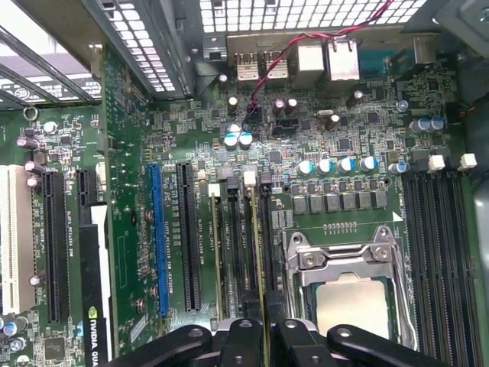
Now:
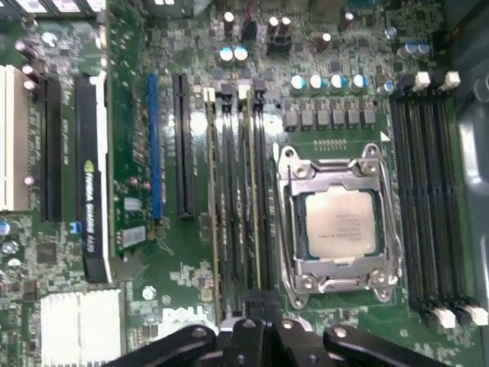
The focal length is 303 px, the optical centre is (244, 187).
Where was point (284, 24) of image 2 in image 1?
[290, 105]
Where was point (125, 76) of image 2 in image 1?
[127, 198]
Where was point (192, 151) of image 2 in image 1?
[198, 240]
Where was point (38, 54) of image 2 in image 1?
[40, 144]
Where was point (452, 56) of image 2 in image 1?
[468, 128]
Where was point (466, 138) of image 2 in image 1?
[482, 214]
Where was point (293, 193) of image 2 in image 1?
[303, 284]
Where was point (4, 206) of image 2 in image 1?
[10, 309]
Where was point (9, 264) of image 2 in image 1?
[18, 360]
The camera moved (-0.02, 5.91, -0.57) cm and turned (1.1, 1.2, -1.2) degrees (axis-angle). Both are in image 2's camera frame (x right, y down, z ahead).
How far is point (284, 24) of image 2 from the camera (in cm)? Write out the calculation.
Match in image 1: (290, 105)
Lens distortion: small
With the camera's turn undone = (290, 105) rotated by (-1.1, -1.2, 1.2) degrees = (285, 112)
Shift in y = 112 - 24 = 88 px
Pixels from centre = 112 - 187 = -75 px
Depth = (focal length * move down - pixels from centre * move ahead) / shift = (303 * 5.91 - (-75) * (-0.57)) / 88 = (1790.73 - 42.75) / 88 = 1747.98 / 88 = 19.9 cm
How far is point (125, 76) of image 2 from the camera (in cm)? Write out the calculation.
Match in image 1: (127, 198)
Lens distortion: small
With the camera's turn undone = (127, 198) rotated by (-1.1, -1.2, 1.2) degrees = (119, 201)
Shift in y = 201 - 76 = 125 px
Pixels from centre = 201 - 187 = 14 px
Depth = (focal length * move down - pixels from centre * move ahead) / shift = (303 * 5.91 - 14 * (-0.57)) / 125 = (1790.73 - (-7.98)) / 125 = 1798.71 / 125 = 14.4 cm
